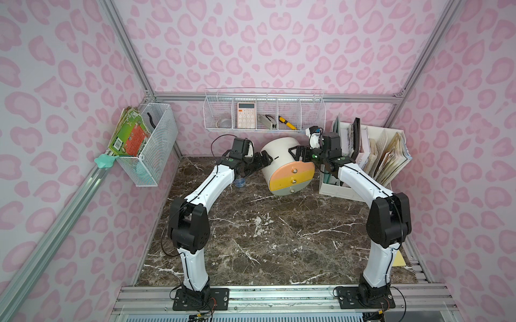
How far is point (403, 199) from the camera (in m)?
0.517
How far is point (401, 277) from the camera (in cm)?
79.7
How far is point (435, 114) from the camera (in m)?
0.820
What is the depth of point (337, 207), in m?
0.999
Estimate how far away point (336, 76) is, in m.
0.920
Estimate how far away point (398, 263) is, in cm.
82.1
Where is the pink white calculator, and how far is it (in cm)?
(246, 111), 96.6 cm
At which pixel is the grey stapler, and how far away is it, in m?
(266, 120), 1.022 m
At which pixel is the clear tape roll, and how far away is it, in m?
(226, 123), 0.998 m
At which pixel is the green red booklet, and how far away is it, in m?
(131, 134), 0.745 m
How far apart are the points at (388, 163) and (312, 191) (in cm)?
37.1
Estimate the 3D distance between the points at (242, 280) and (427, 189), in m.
0.867
